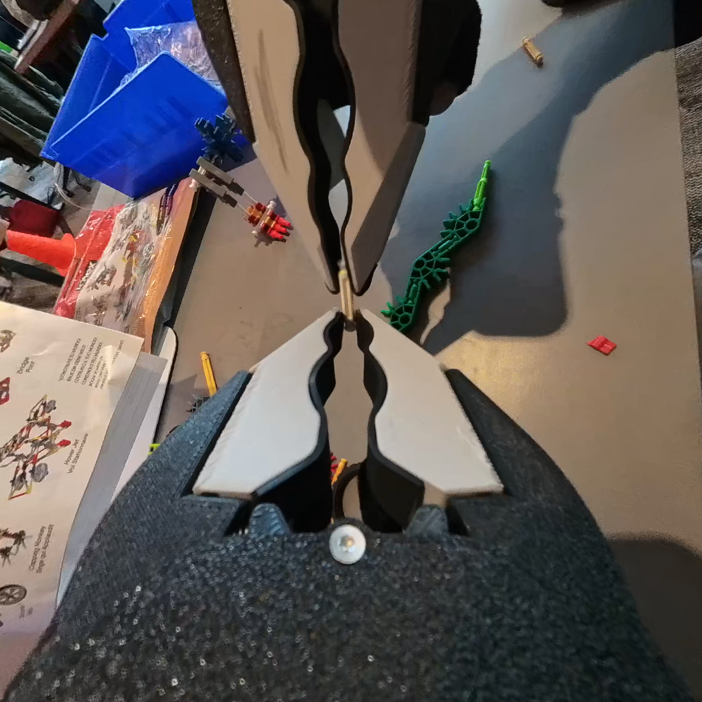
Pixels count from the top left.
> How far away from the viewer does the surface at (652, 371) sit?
14 centimeters
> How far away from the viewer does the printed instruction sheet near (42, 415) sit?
18 centimeters
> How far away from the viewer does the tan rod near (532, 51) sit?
20 centimeters
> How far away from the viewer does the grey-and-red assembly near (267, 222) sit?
28 centimeters
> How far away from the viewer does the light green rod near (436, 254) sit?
20 centimeters
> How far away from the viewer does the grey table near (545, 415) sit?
15 centimeters
